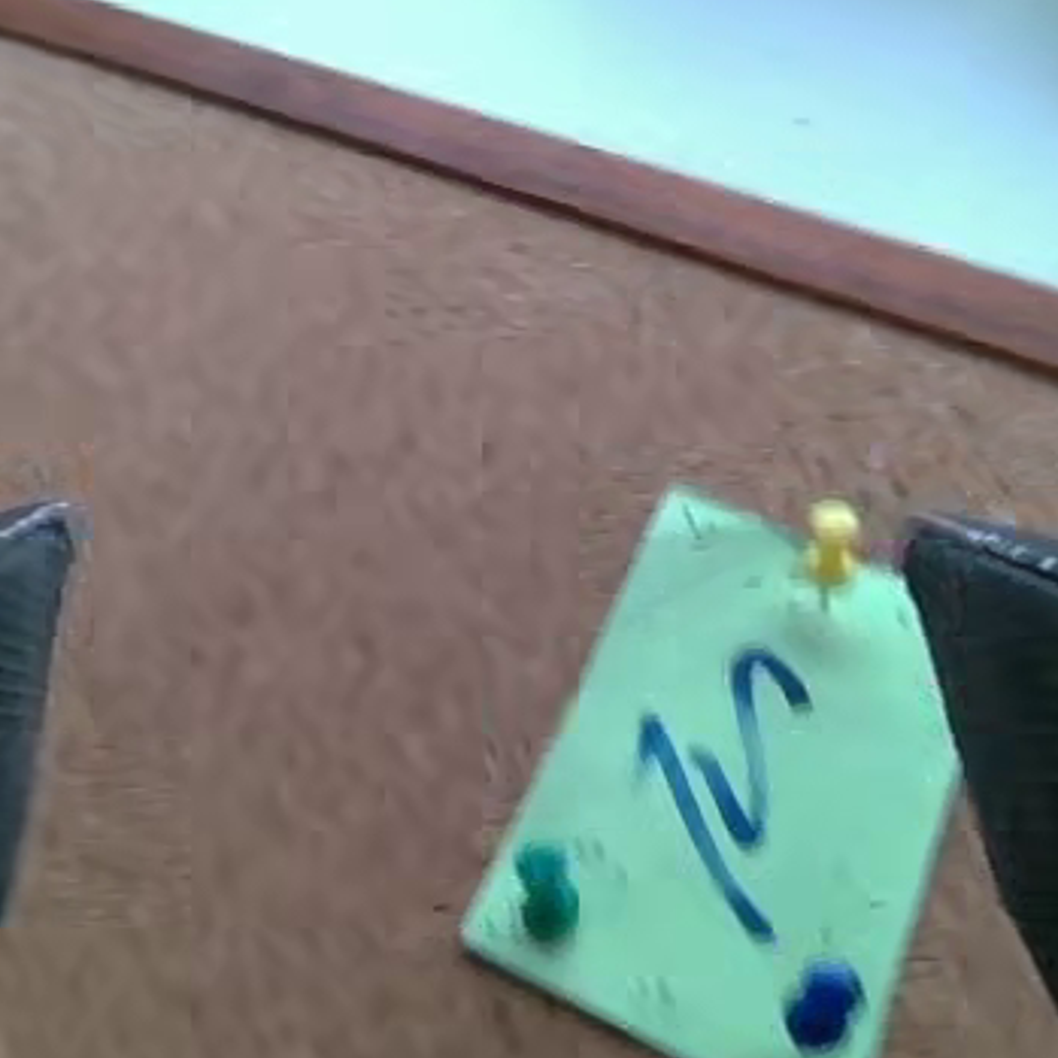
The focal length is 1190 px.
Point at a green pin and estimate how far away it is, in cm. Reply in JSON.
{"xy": [544, 901], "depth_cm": 15.2}
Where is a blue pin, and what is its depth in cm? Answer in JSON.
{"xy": [823, 1007], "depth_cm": 14.1}
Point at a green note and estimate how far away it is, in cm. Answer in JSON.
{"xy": [735, 810], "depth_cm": 15.9}
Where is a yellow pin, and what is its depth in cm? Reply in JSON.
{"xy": [829, 541], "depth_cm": 17.6}
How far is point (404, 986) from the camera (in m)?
0.15
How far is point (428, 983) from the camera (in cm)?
15.2
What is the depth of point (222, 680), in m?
0.18
